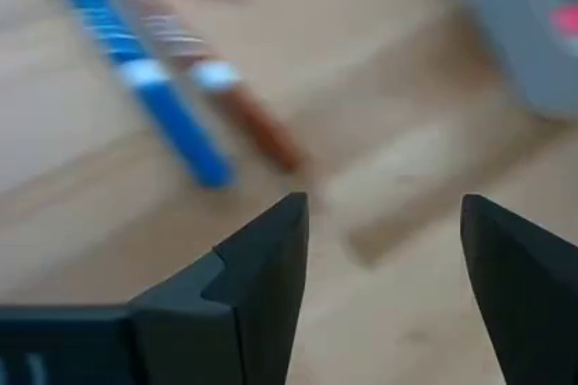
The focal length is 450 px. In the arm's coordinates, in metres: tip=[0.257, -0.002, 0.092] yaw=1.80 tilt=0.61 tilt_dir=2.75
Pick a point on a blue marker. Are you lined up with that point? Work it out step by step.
Blue marker: at (133, 51)
Spot straight below the gripper: (298, 211)
Error right in the image ≈ -0.067 m
Error up in the image ≈ 0.060 m
Image right, in the arm's axes = (cos(yaw), sin(yaw)) = (cos(1.80), sin(1.80)) = (-0.227, 0.974)
Image up, in the arm's axes = (-sin(yaw), cos(yaw)) = (-0.974, -0.227)
Move = error right × image right + error up × image up = -0.067 × (-0.227, 0.974) + 0.060 × (-0.974, -0.227) = (-0.043, -0.079) m
New position = tip + move = (0.257, -0.002) + (-0.043, -0.079) = (0.214, -0.081) m
Length of the move = √((-0.043)² + (-0.079)²) = 0.090 m
Lined up (within 0.02 m)? 0.090 ≥ 0.02, so no
